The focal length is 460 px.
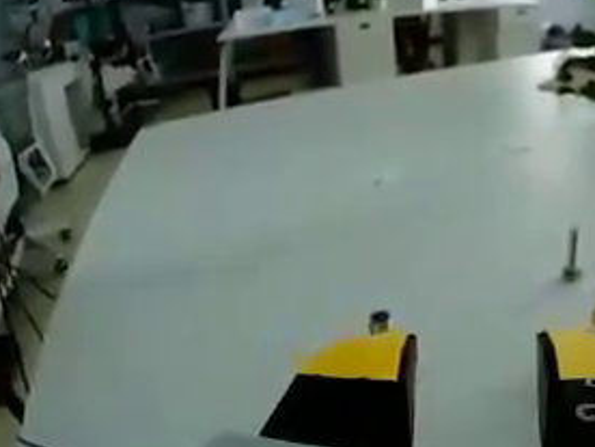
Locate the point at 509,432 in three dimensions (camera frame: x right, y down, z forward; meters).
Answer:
(0.137, 0.160, 0.285)

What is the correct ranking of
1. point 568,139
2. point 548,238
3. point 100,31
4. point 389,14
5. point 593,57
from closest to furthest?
point 548,238, point 568,139, point 593,57, point 389,14, point 100,31

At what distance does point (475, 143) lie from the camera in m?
0.724

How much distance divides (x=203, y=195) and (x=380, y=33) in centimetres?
258.7

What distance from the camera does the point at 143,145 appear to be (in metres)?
1.037

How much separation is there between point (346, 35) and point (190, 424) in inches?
116.29

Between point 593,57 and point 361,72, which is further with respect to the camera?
point 361,72

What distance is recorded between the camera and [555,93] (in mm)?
868

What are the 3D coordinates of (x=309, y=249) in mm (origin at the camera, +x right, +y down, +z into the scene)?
(14, 31, 554)

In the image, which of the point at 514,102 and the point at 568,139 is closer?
the point at 568,139

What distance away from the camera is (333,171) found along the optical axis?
73.5 cm

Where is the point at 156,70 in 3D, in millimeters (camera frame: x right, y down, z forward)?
(-1595, -1483, 4554)

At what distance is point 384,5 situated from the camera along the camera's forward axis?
3.059 m

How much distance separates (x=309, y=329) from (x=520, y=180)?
1.225ft

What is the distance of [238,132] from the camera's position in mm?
990

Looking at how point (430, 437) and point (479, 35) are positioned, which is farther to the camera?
point (479, 35)

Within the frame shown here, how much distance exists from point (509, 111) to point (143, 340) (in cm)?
77.6

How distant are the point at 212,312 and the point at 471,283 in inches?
10.80

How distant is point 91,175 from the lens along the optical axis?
3.409 metres

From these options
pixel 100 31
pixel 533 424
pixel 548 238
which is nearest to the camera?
pixel 533 424

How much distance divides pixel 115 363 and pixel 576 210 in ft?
1.852

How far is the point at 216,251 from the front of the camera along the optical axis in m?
0.592

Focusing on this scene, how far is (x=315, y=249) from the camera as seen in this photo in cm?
55.4
